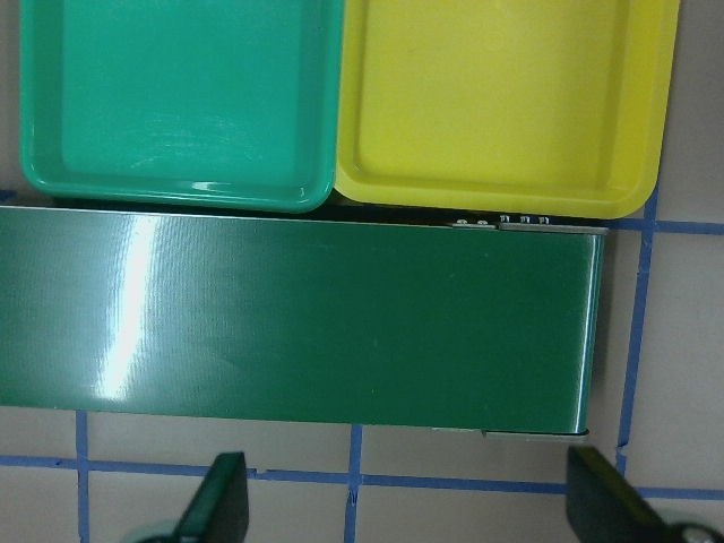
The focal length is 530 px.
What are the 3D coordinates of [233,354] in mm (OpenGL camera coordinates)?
(-98, -62, -393)

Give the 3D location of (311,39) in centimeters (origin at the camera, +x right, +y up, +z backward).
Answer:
(-4.2, 18.6, -42.0)

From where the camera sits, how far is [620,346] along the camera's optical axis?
45.7 cm

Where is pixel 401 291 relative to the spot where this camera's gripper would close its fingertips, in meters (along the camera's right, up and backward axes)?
(0.015, 0.043, -0.225)

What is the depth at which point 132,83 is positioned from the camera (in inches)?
16.89

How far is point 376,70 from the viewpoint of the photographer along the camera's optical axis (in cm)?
42.8

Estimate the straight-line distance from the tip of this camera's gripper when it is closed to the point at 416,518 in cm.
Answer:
36.3

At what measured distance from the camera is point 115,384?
0.396 m

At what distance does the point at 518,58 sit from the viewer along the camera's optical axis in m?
0.427

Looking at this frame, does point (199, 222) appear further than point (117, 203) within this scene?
No

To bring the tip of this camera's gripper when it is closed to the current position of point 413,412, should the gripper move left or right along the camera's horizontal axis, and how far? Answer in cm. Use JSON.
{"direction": "right", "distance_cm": 2.5}

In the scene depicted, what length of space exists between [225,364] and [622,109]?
37.4 cm

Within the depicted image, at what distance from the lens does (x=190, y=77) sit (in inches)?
16.84

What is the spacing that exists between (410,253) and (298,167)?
0.408ft

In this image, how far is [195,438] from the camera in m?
0.472

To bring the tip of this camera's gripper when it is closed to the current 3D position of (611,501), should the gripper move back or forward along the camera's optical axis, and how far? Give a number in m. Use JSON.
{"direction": "back", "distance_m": 0.042}

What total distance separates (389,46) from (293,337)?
0.245 metres

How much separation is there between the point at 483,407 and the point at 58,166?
39.2cm

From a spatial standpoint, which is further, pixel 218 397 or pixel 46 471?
pixel 46 471

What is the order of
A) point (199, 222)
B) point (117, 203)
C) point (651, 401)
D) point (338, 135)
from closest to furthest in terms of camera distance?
point (199, 222), point (338, 135), point (117, 203), point (651, 401)

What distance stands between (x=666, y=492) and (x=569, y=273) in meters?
0.255

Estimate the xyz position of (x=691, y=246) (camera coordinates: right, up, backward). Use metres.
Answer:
(0.278, 0.022, -0.446)

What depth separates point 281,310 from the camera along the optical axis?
388mm

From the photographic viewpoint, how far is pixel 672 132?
0.434 meters

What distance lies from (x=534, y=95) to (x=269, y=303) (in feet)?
0.890

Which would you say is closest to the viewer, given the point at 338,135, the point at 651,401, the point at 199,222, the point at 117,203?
the point at 199,222

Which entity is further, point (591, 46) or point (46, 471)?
point (46, 471)
